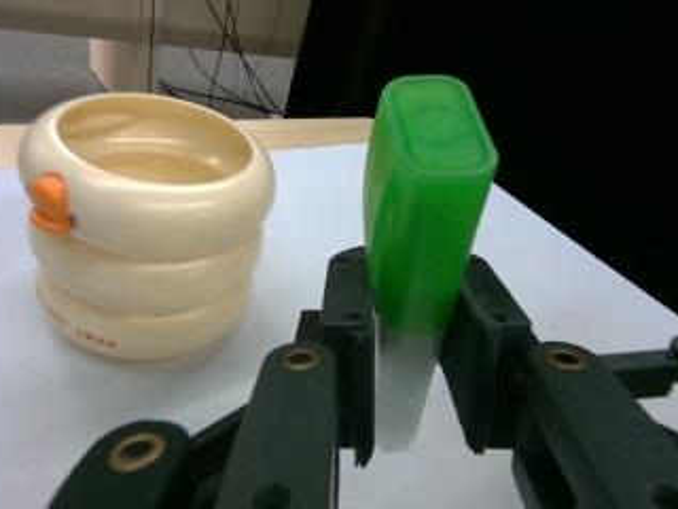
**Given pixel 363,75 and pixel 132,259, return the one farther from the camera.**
Pixel 363,75.

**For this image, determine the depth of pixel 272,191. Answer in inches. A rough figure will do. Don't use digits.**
Nine inches.

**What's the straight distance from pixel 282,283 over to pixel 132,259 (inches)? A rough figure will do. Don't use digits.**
Five inches.

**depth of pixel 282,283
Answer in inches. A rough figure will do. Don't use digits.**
Twelve inches.

